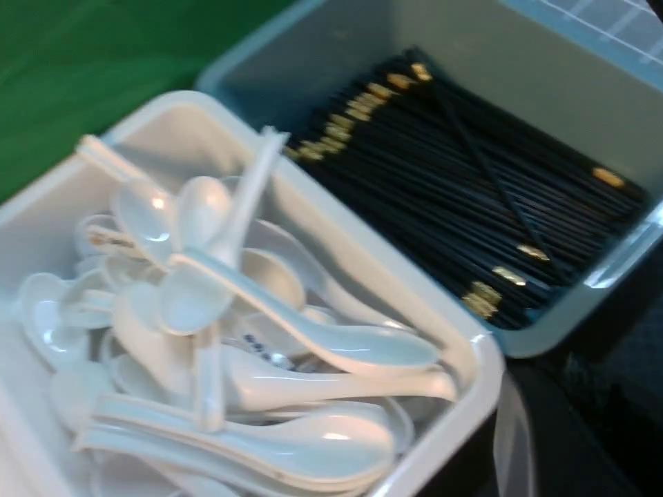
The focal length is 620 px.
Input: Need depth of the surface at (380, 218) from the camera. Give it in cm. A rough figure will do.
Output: approx. 48 centimeters
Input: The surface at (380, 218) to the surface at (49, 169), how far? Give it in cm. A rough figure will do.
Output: approx. 25 centimeters
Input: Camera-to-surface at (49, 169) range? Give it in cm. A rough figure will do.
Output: approx. 46 centimeters
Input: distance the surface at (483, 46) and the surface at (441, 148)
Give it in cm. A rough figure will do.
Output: approx. 8 centimeters
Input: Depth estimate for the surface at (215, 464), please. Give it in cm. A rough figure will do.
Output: approx. 34 centimeters
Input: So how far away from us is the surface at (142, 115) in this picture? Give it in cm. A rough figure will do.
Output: approx. 46 centimeters
